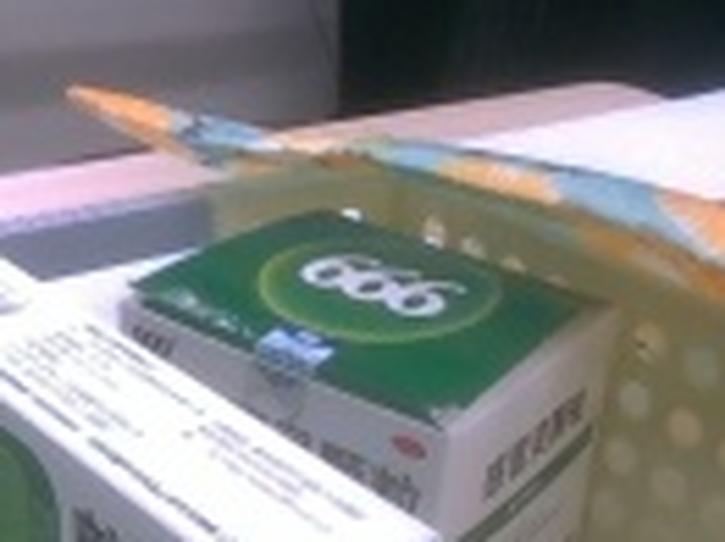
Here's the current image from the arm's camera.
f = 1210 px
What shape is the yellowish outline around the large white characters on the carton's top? Oval
How far do you reckon the green box at (379, 351) is from the point at (489, 340)? No need to be exact. Around 25 millimetres
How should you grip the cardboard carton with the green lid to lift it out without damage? Gently, by its opposite sides
please estimate depth for the point at (157, 539)
No need to be exact. Around 160 millimetres
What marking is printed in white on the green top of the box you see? Three identical curled digits
